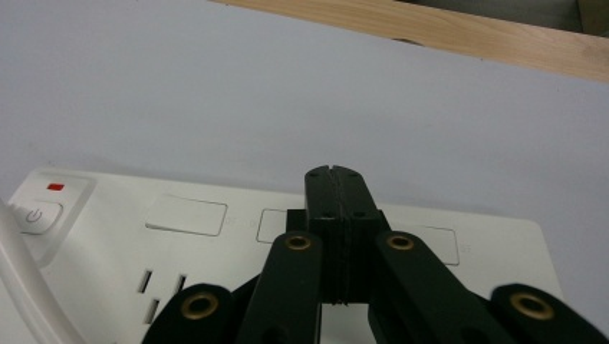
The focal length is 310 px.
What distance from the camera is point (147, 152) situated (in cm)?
17.1

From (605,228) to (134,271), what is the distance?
0.661 ft

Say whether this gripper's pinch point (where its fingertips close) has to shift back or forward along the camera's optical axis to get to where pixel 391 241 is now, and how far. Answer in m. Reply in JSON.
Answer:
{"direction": "back", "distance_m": 0.041}

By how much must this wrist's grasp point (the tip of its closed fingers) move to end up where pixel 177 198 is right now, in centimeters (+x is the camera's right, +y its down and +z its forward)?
(-6.0, 0.4, 1.3)

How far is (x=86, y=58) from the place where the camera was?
22.0cm

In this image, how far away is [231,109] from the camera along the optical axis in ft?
0.619

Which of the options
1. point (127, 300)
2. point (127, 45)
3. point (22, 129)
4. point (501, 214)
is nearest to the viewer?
point (127, 300)

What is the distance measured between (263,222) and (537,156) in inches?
5.96

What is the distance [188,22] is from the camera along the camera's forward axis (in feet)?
0.801

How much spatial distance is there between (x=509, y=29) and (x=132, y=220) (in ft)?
1.055

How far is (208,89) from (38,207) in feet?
0.365

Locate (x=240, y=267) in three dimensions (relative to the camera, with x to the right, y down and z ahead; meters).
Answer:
(-0.022, 0.034, 0.110)

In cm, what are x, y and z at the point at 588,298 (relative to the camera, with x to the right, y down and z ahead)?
(11.5, 5.2, 12.6)

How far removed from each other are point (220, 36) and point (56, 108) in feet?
0.384

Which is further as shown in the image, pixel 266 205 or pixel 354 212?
pixel 266 205

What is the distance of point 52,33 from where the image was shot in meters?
0.237

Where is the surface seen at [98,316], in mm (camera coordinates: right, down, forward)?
(-67, 47, 101)

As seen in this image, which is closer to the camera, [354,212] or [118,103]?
[354,212]

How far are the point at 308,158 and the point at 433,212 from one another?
7.1 cm

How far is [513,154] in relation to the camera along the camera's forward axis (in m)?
0.168

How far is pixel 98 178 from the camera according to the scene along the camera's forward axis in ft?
0.431

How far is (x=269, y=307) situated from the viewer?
5.3 centimetres

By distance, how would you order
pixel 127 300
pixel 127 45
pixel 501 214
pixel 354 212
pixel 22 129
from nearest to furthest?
pixel 354 212
pixel 127 300
pixel 501 214
pixel 22 129
pixel 127 45

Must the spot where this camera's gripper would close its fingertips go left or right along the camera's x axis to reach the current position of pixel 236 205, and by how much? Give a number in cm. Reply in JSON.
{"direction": "left", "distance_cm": 3.6}

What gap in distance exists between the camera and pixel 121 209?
0.403ft

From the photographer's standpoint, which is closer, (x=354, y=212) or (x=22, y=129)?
(x=354, y=212)

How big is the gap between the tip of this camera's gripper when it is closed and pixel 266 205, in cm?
2.7
